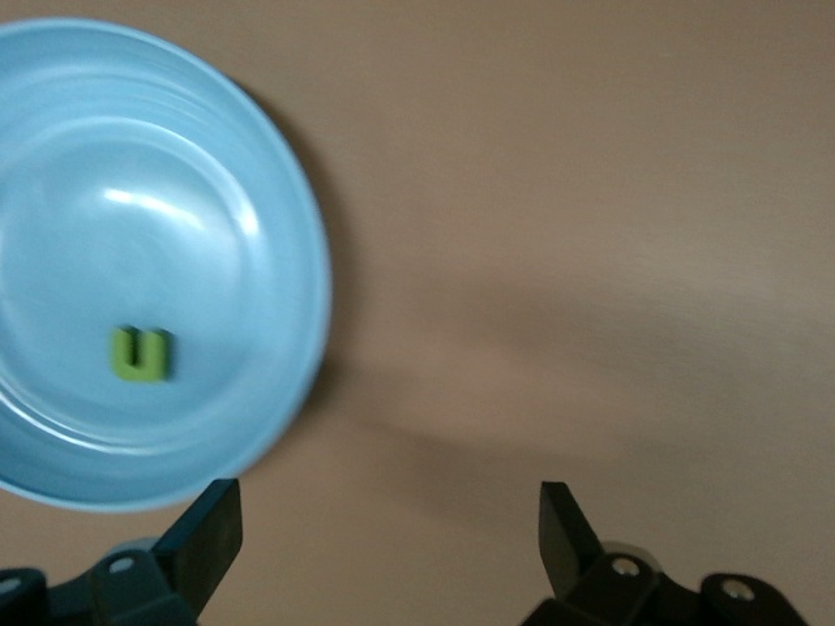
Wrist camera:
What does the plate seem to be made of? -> It looks like it is made of shiny plastic or glazed ceramic.
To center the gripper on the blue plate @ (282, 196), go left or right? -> Confirmed: left.
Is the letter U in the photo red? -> No, the letter U is green.
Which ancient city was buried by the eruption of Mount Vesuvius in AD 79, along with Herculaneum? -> Pompeii
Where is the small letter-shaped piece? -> The small letter-shaped piece is on the plate.
